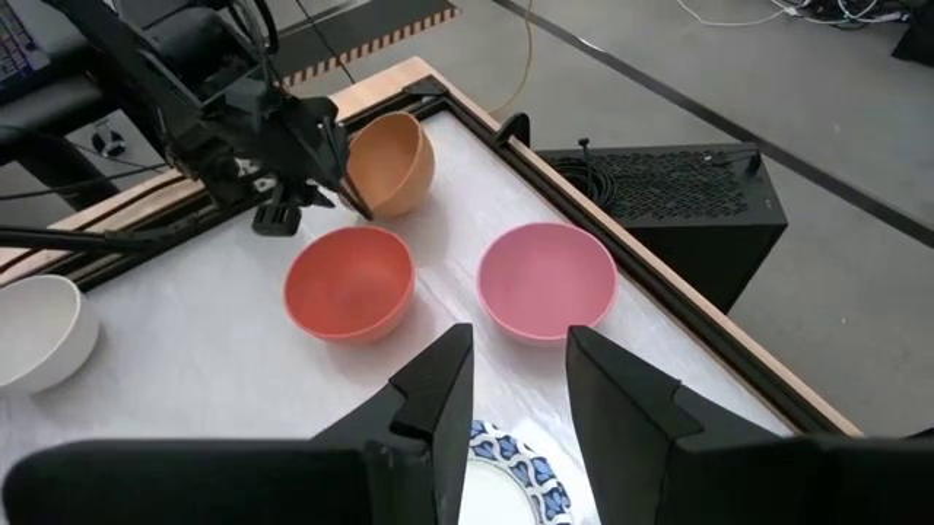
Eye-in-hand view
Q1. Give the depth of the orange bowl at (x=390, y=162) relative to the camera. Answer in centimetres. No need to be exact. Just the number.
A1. 74

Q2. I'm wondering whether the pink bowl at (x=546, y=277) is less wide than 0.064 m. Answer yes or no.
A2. no

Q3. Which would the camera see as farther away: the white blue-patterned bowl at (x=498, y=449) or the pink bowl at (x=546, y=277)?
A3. pink bowl

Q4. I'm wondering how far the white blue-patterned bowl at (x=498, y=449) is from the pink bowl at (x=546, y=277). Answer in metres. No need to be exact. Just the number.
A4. 0.22

